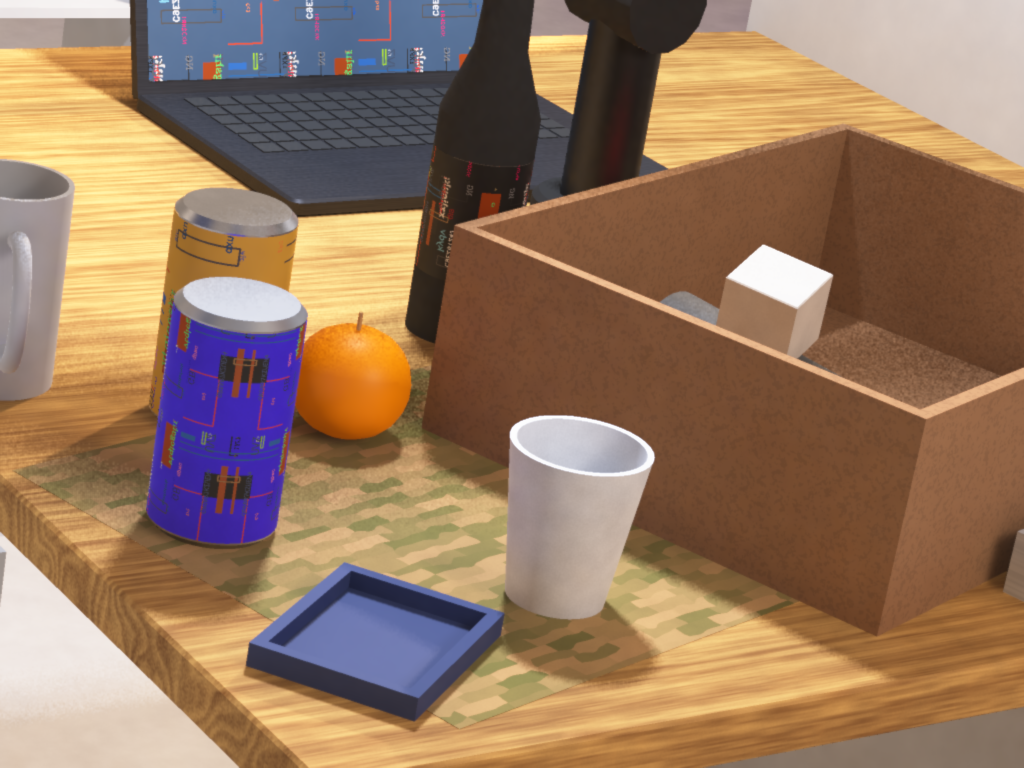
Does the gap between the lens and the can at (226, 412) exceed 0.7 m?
yes
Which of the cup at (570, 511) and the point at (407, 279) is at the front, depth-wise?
the cup at (570, 511)
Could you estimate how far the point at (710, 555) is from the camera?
approx. 1.67 m
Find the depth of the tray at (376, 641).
approx. 1.51 m
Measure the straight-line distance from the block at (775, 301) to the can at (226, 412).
approx. 0.34 m
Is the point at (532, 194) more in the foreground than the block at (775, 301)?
no
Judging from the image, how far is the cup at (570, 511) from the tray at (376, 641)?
approx. 0.11 m
